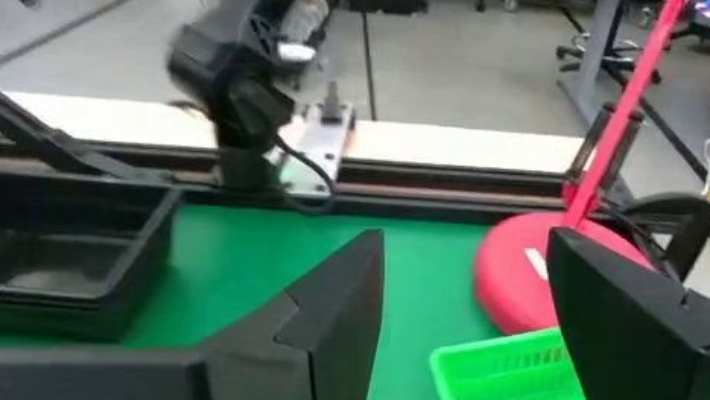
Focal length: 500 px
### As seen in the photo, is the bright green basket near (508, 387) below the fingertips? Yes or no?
Yes

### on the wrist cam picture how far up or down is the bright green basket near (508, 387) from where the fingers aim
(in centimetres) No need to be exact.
17 centimetres down

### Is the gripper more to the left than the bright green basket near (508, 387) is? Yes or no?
Yes

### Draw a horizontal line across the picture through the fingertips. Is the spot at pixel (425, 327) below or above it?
Below

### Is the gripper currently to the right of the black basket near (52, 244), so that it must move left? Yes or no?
Yes

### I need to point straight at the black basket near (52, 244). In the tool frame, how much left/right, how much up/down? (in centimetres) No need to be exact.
29 centimetres left and 13 centimetres down

